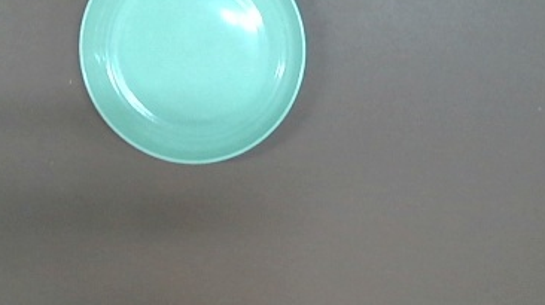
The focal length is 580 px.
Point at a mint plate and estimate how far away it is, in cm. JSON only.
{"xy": [192, 45], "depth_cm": 52.2}
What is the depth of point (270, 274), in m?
0.56
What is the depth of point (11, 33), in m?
0.53
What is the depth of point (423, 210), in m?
0.55
